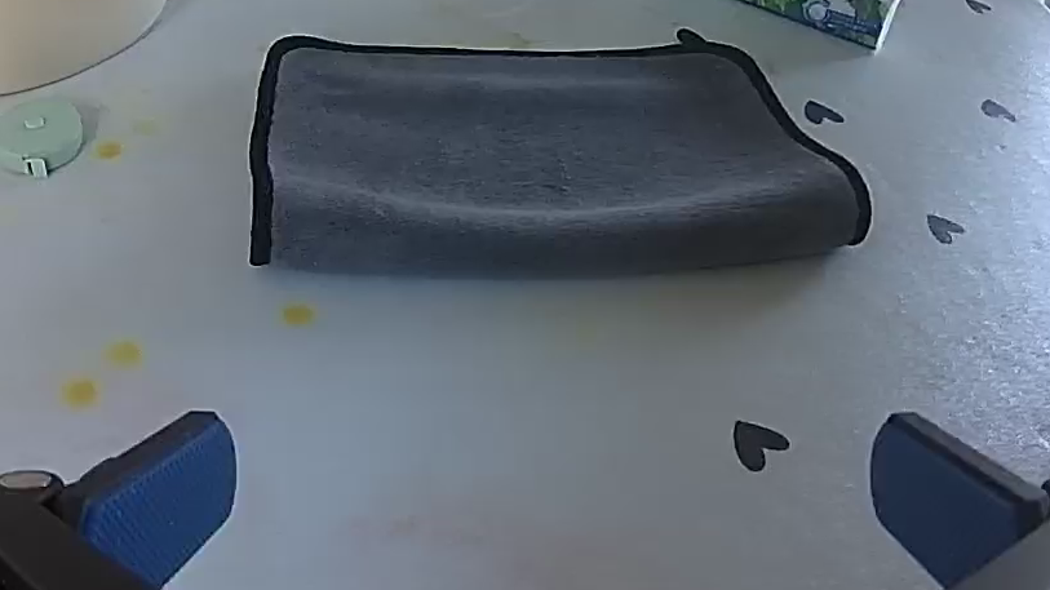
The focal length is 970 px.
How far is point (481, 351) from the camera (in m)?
0.395
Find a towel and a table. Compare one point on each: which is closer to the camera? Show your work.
Towel: at (543, 162), depth ≈ 48.8 cm
Table: at (558, 394), depth ≈ 38.3 cm
Depths: 38.3 < 48.8
Answer: table
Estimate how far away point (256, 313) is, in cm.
38.9
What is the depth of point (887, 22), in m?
0.666
